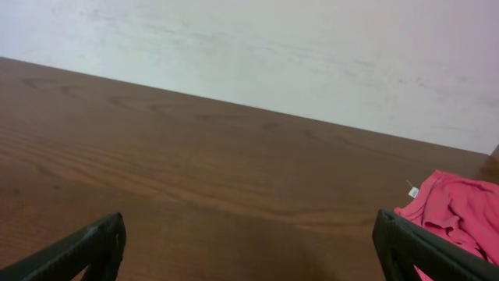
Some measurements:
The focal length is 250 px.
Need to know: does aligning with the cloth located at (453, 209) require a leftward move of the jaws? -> no
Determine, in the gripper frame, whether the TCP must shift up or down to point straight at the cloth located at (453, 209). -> down
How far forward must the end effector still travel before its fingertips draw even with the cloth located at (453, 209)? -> 22.9 centimeters
